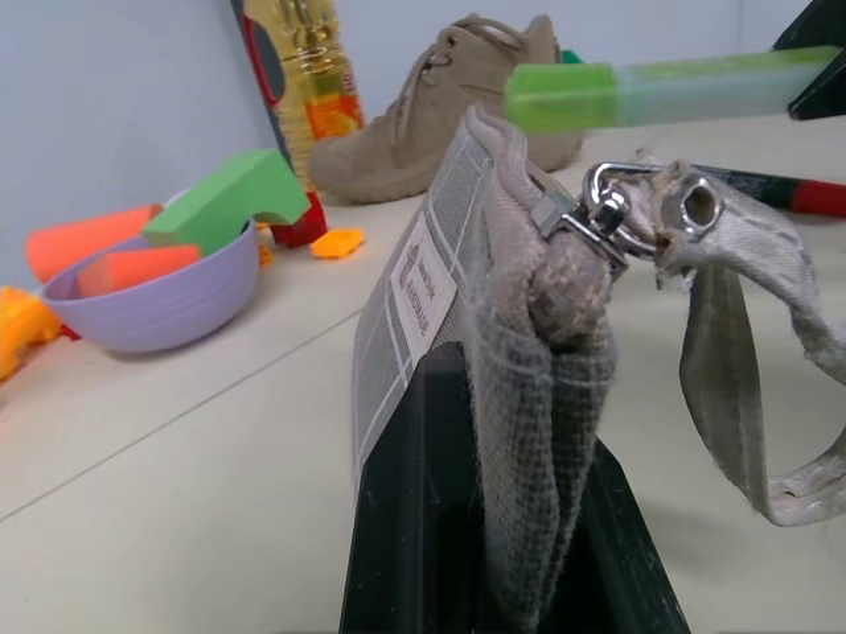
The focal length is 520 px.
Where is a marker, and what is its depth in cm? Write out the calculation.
Position in the image: (550, 98)
Endpoints: (505, 100), (811, 81)
Span in pixels = √((811 - 505)² + (100 - 81)²) = 307 px
Actual span ≈ 9.6 cm
Distance from the camera = focal length × actual span / span in pixels = 520 × 9.6 / 307 = 16.3 cm
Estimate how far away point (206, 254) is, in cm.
32.7
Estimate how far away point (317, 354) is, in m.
0.281
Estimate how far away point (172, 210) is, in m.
0.342
